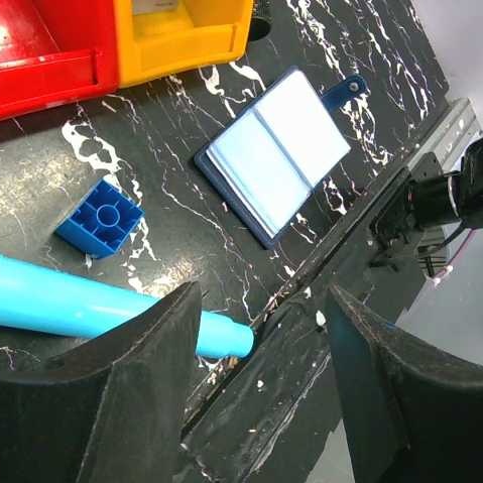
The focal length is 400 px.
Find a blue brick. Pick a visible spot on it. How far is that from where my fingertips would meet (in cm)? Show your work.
Where the fingertips would meet: at (261, 293), depth: about 14.9 cm
Blue brick: at (98, 227), depth: about 22.7 cm
Ahead = object depth - fingertip depth = 22.7 - 14.9 = 7.8 cm
Right of the fingertips: about -9.5 cm
Down from the fingertips: about -2.8 cm
Total distance = sqrt(ahead^2 + right^2 + down^2) = sqrt(7.8^2 + (-9.5)^2 + (-2.8)^2) = 12.6 cm
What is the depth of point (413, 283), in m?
0.493
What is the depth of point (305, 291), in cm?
37.9
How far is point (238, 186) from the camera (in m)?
0.332
